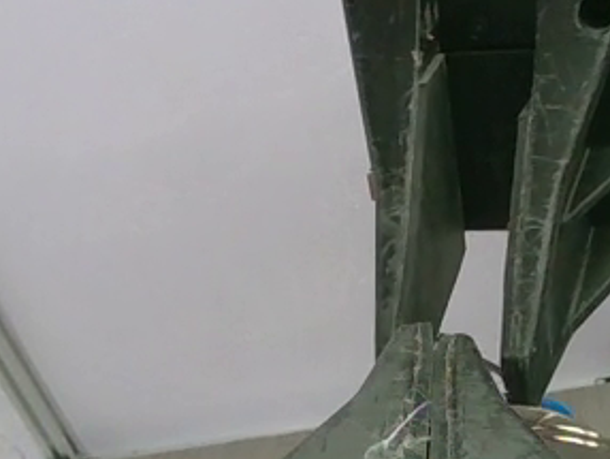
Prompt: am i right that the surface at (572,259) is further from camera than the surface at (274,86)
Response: no

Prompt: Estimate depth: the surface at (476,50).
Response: roughly 198 mm

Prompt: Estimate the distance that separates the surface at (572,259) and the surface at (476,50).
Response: roughly 57 mm

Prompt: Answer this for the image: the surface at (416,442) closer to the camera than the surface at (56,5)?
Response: yes

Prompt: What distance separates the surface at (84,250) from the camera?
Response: roughly 913 mm

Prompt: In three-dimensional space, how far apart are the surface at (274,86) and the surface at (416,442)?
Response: roughly 715 mm

